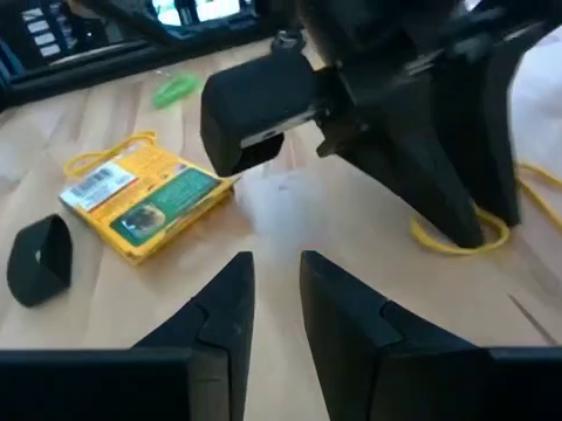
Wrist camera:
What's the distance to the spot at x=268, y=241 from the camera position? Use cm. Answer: 19 cm
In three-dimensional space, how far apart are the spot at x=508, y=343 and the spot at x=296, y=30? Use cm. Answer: 37 cm
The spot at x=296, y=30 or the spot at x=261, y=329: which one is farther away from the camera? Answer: The spot at x=296, y=30
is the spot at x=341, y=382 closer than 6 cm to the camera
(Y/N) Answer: N
